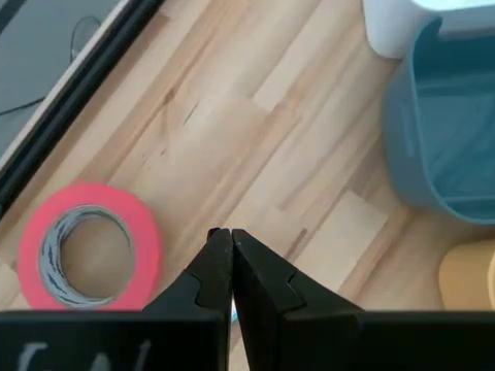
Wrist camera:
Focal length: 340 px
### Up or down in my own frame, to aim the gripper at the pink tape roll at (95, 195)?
down

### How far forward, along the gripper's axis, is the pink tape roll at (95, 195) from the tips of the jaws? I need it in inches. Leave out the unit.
6.1

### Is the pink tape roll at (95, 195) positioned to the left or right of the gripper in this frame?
left

